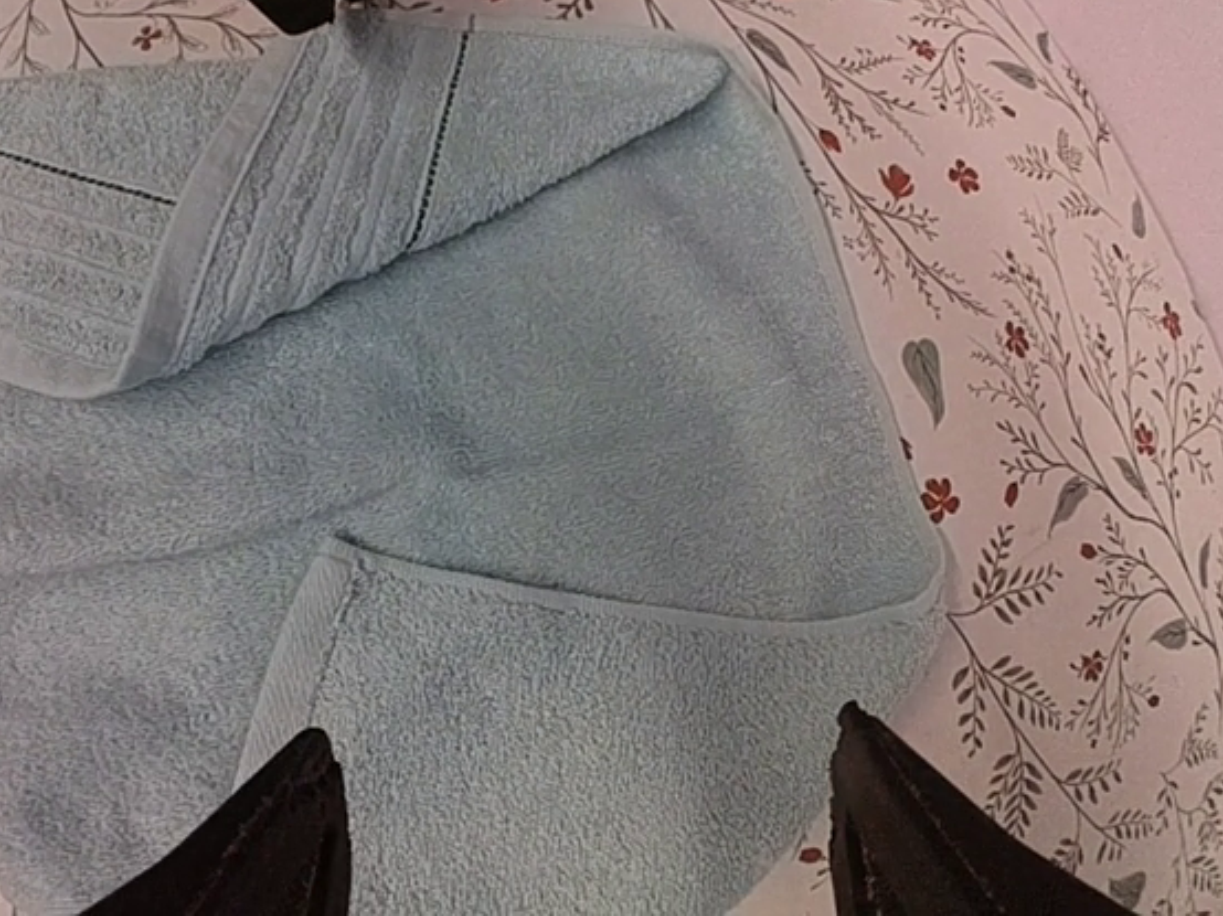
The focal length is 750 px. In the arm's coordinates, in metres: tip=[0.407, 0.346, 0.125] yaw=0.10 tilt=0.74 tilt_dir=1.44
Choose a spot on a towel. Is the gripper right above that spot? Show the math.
Towel: at (416, 402)
Spot straight below the gripper: (507, 680)
Offset right in the picture ≈ -0.026 m
Offset up in the picture ≈ 0.079 m
Picture right, in the arm's axes = (cos(yaw), sin(yaw)) = (cos(0.10), sin(0.10)) = (0.995, 0.100)
Picture up, in the arm's axes = (-sin(yaw), cos(yaw)) = (-0.100, 0.995)
Move = offset right × picture right + offset up × picture up = -0.026 × (0.995, 0.100) + 0.079 × (-0.100, 0.995) = (-0.034, 0.076) m
Goal = tip + move = (0.407, 0.346) + (-0.034, 0.076) = (0.373, 0.422) m
Length of the move = √((-0.034)² + 0.076²) = 0.083 m
Lined up (within 0.02 m)? 0.083 ≥ 0.02, so no
